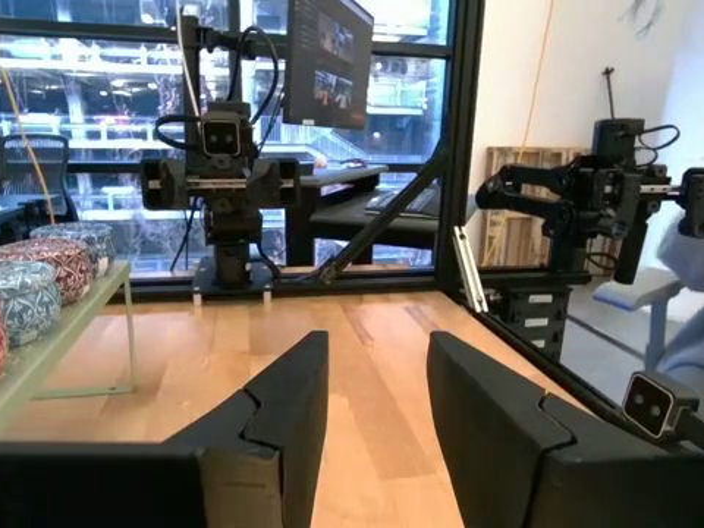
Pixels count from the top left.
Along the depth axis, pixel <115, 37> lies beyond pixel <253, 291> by 2.1 m.
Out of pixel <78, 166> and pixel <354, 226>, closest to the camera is pixel <354, 226>.
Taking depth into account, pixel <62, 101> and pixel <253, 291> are 2.9 m apart.
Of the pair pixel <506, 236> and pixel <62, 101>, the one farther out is pixel <506, 236>.
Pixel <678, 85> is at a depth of 3.1 m.
